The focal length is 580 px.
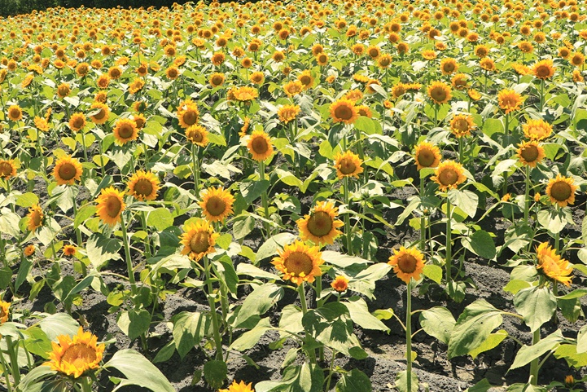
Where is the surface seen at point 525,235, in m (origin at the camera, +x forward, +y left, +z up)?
(3.13, -1.22, -0.21)

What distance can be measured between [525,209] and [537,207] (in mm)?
247

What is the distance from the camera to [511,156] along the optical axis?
140 inches

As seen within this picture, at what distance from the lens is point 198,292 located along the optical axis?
3557mm

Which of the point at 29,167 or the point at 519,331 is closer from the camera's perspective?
the point at 519,331

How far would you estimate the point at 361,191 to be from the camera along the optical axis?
3206 mm

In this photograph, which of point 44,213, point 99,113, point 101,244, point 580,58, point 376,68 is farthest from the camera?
point 376,68

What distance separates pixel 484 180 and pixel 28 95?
15.6 ft

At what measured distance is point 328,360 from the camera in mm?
2849

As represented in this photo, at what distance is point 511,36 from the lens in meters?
6.66

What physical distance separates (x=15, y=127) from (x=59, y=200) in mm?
2522

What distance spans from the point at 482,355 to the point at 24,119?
5042 mm

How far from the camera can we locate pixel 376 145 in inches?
136

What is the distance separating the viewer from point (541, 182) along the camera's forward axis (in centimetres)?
336

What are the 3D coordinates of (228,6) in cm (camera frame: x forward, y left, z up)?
(1347, 153, 444)

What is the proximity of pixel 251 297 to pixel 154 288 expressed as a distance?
846mm

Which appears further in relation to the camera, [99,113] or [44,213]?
[99,113]

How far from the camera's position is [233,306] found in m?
3.00

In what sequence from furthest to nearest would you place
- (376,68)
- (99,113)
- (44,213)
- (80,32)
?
1. (80,32)
2. (376,68)
3. (99,113)
4. (44,213)

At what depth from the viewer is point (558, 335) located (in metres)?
1.95

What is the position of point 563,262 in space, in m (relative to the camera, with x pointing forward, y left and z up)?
(2.11, -0.96, -0.23)

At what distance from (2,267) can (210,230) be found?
7.72 feet

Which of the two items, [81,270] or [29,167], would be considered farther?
[29,167]
